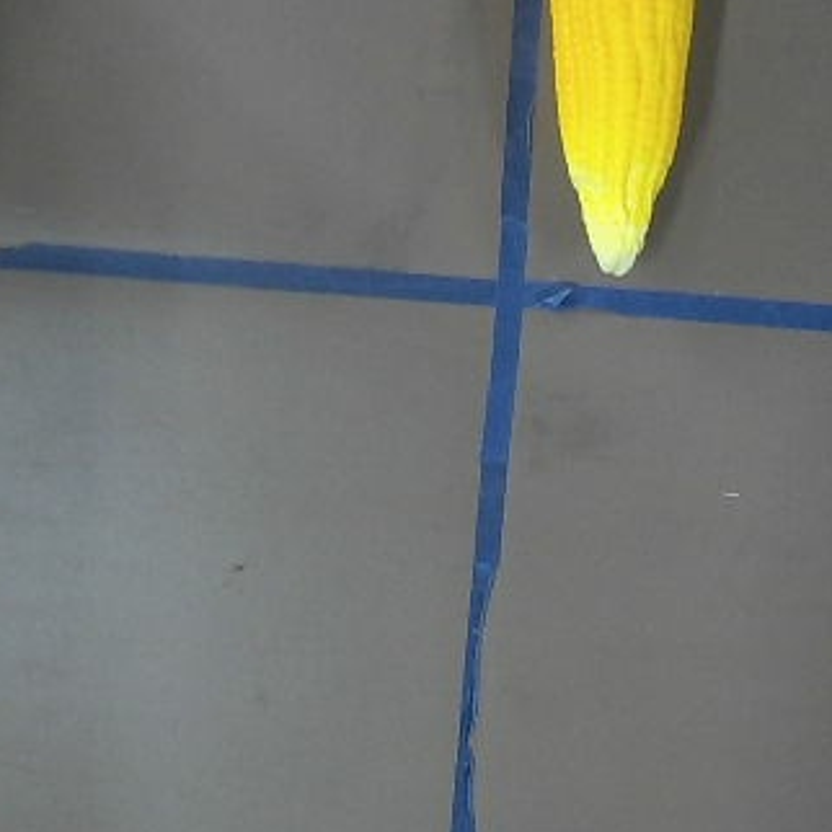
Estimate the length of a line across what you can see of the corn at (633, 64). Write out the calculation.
Real size ≈ 4.4 cm
Edges: (555, 60), (689, 67)
Apparent size = √((689 - 555)² + (67 - 60)²) = 134 px
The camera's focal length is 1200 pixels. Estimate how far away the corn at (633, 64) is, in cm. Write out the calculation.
Depth = focal length × real size / apparent size = 1200 × 4.4 / 134 = 39.4 cm
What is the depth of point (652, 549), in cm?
45.6
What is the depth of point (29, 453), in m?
0.438
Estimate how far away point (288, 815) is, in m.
0.467
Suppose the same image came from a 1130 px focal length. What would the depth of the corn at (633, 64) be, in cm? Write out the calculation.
Depth = focal length × real size / apparent size = 1130 × 4.4 / 134 = 37.1 cm
